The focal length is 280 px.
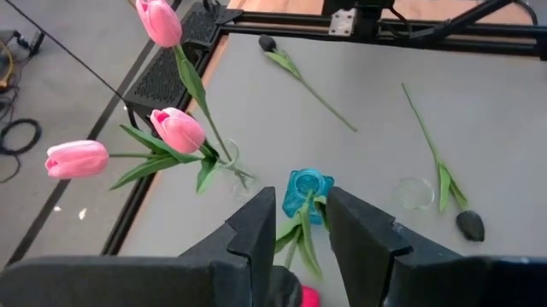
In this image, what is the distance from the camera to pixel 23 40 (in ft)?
7.330

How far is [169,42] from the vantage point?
0.868 ft

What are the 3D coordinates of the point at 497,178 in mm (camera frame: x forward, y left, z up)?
(463, -374, -38)

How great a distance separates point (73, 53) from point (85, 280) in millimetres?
2797

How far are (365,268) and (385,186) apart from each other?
0.447 m

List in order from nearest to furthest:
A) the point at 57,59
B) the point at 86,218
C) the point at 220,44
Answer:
the point at 220,44 < the point at 86,218 < the point at 57,59

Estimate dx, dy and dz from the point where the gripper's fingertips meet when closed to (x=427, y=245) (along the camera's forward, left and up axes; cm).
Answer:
(-4.8, -2.4, -0.1)

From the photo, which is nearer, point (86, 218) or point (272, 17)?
point (272, 17)

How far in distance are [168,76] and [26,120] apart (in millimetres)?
1535

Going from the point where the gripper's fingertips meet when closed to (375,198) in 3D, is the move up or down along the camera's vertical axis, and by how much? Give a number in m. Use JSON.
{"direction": "down", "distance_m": 0.053}

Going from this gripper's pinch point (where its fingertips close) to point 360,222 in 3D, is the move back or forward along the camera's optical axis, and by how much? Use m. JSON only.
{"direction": "back", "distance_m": 0.035}

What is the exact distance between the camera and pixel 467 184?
0.465m

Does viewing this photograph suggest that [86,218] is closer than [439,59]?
No

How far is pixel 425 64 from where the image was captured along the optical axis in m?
0.593

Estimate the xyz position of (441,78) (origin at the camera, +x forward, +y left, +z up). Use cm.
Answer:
(57.0, -34.4, 16.1)

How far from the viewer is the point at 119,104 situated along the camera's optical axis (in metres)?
1.851

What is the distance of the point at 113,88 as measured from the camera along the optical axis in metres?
1.930

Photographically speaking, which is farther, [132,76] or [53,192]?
[132,76]

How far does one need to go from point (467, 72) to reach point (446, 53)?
2.53 inches

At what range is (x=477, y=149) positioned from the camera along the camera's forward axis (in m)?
0.490

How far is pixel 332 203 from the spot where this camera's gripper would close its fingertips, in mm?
15

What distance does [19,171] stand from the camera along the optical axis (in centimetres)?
171.0

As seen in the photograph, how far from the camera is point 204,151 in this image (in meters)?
0.286

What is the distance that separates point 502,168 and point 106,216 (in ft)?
5.519

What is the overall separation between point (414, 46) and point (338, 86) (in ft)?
0.671

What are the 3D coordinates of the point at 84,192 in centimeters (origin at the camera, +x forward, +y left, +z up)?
(157.6, 110.0, -20.7)

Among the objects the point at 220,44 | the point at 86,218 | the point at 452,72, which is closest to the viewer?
the point at 452,72
